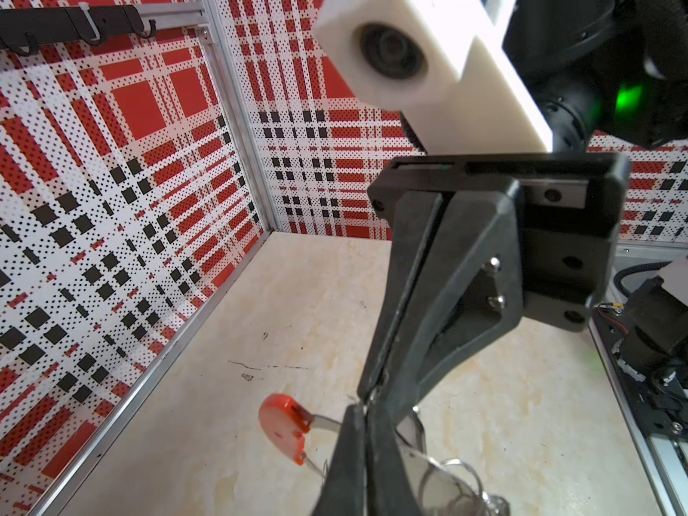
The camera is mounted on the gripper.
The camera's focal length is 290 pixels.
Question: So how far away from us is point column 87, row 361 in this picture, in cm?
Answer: About 48.8 cm.

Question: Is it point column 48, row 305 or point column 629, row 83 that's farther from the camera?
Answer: Point column 48, row 305.

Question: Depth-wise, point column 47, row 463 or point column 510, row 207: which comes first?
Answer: Point column 510, row 207.

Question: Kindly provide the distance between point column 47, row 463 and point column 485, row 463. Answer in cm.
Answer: About 60.7 cm.

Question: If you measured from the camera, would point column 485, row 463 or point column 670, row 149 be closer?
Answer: Point column 485, row 463.

